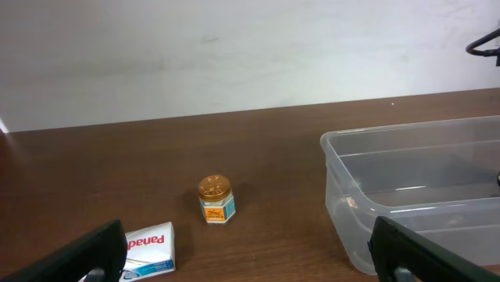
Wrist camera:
If the robot shifts sideways to the camera's right, does it go away from or toward the container at (x=412, y=172)? Answer: Toward.
Relative to the gripper, which way, right or left in the camera view, is the jar's sideways misalignment? Answer: Left.
